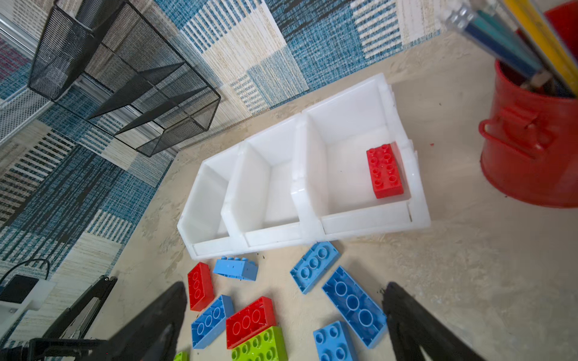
Prompt: Printing this photo line by line beginning at the top, would the blue brick at 207,327 start printing earlier than the light blue lego at 239,268?
1: yes
2: no
Response: 2

Prompt: Which has less clearance from the photo's bottom edge, the light blue lego at 239,268 or the blue brick at 207,327?
1: the light blue lego
2: the blue brick
Response: 2

